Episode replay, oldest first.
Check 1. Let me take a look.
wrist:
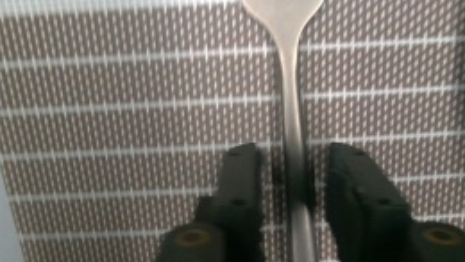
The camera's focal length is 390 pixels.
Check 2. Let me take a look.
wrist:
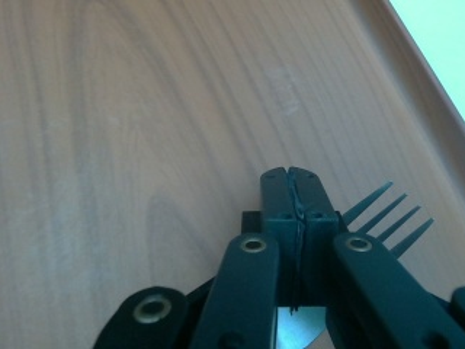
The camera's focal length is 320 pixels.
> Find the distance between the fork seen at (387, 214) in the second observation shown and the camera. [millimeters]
I'd say 116 mm.
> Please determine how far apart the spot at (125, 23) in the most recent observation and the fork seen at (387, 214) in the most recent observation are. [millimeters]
~134 mm
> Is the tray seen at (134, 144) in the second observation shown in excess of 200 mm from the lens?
No.
